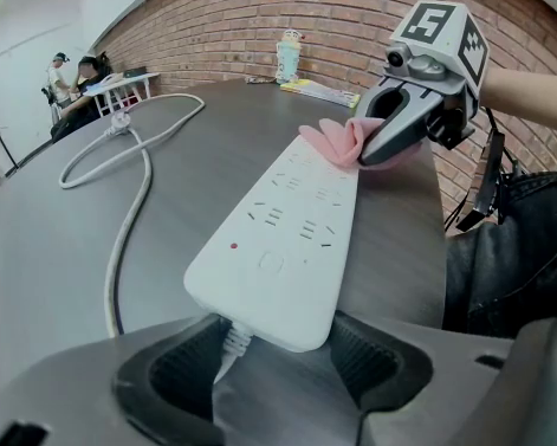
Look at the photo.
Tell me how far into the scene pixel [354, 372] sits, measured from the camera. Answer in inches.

About 2.4in from the camera.

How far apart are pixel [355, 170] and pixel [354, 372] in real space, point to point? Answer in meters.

That's roughly 0.176m.

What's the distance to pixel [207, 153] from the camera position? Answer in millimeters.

Roughly 228mm from the viewpoint.

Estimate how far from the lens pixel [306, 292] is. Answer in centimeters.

Around 9.3cm.

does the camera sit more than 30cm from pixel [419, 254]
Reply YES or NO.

NO

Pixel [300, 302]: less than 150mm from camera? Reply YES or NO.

YES

